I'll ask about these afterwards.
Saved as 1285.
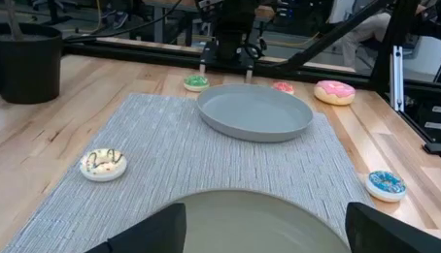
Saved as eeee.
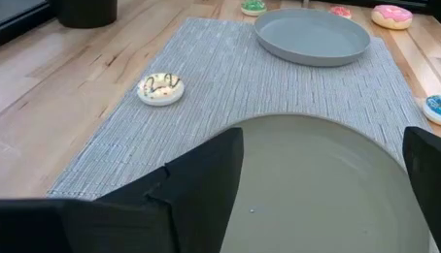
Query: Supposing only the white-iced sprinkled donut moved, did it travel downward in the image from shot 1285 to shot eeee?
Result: no
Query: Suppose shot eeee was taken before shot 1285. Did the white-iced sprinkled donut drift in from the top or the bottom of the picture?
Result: the top
